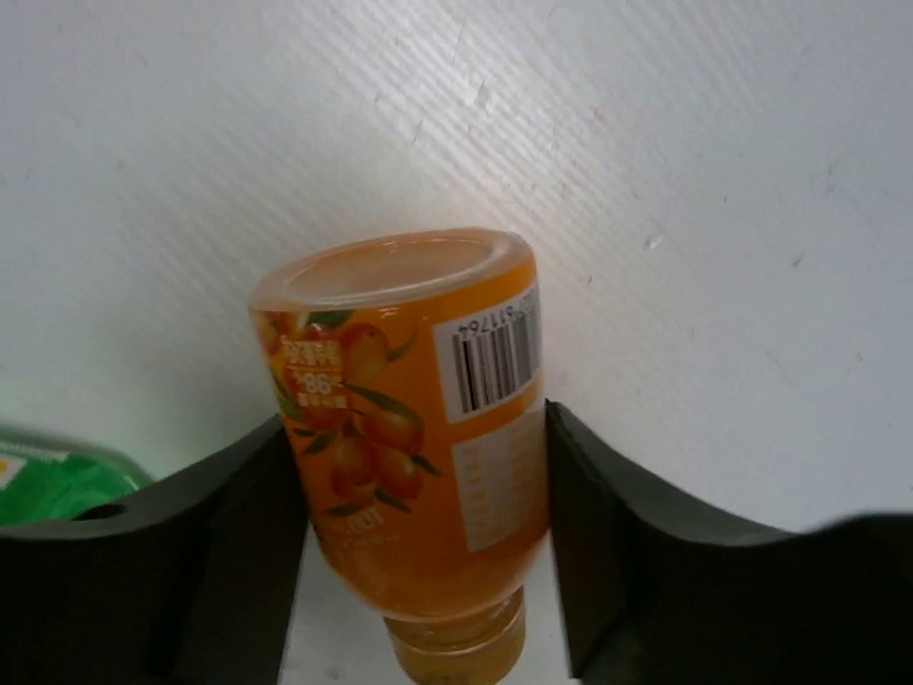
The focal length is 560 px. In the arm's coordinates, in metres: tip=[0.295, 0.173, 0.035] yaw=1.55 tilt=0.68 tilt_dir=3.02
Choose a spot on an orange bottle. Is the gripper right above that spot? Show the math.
Orange bottle: pixel (401, 358)
Going straight down, the gripper lands at: (433, 413)
Error right in the image ≈ -0.008 m
Error up in the image ≈ 0.026 m
Image right, in the arm's axes = (cos(yaw), sin(yaw)) = (cos(1.55), sin(1.55)) = (0.021, 1.000)
Image up, in the arm's axes = (-sin(yaw), cos(yaw)) = (-1.000, 0.021)
Move = error right × image right + error up × image up = -0.008 × (0.021, 1.000) + 0.026 × (-1.000, 0.021) = (-0.026, -0.007) m
Goal = tip + move = (0.295, 0.173) + (-0.026, -0.007) = (0.269, 0.166) m
Distance to move = √((-0.026)² + (-0.007)²) = 0.027 m
Lined up (within 0.02 m)? 0.027 ≥ 0.02, so no
